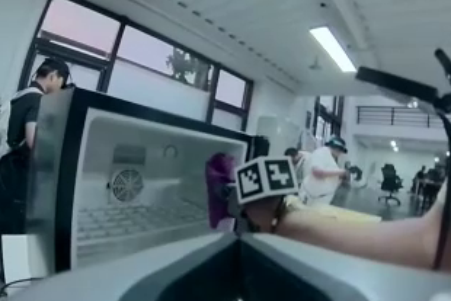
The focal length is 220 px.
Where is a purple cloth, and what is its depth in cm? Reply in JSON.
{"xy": [218, 172], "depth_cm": 45.5}
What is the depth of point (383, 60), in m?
2.575
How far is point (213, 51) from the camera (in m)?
3.041
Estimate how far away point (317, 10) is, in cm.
203.8
